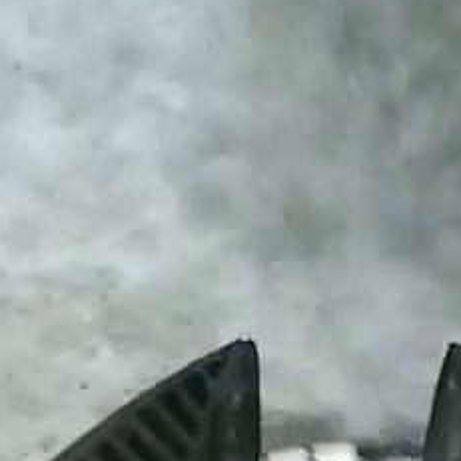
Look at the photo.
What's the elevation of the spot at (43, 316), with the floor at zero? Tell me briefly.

It's 0.0 centimetres up.

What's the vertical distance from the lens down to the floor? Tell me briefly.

It's 13.2 centimetres up.

